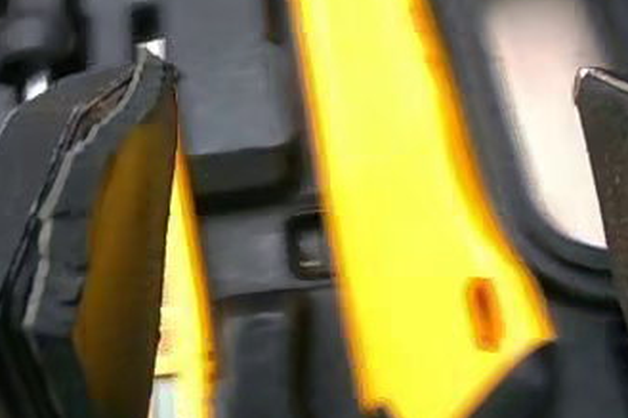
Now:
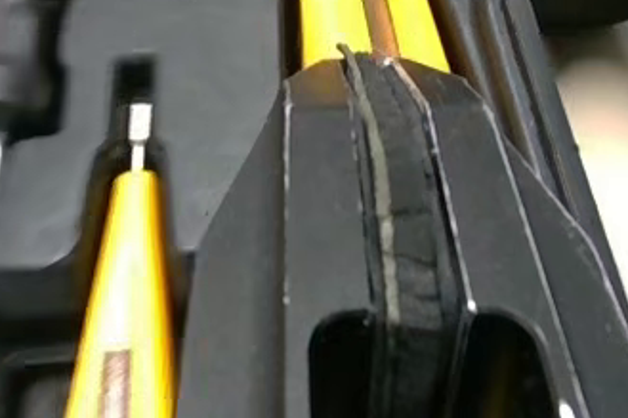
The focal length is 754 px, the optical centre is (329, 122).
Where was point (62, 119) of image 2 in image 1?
[90, 58]
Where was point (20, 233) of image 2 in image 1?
hidden
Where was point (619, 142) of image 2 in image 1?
[553, 45]
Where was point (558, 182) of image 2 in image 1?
[480, 86]
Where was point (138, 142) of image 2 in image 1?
hidden
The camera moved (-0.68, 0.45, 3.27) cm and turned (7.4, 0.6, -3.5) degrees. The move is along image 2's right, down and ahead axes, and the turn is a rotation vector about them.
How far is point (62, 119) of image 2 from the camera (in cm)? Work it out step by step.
In image 1: (90, 58)
Lens distortion: small
Corrected for the turn = (90, 58) rotated by (-7.4, -0.6, 3.5) degrees = (84, 141)
Parallax in x = 84 − 62 = 22 px
Pixels from centre = 84 − 329 = -245 px
Depth = (focal length × move right − pixels from centre × move ahead) ÷ parallax = (754 × (-0.68) − (-245) × 3.27) ÷ 22 = (-512.72 − (-801.15)) ÷ 22 = 288.43 ÷ 22 = 13.1 cm
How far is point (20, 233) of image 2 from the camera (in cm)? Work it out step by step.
In image 1: hidden, so can't triangulate
Depth by eye ≈ 11.7 cm
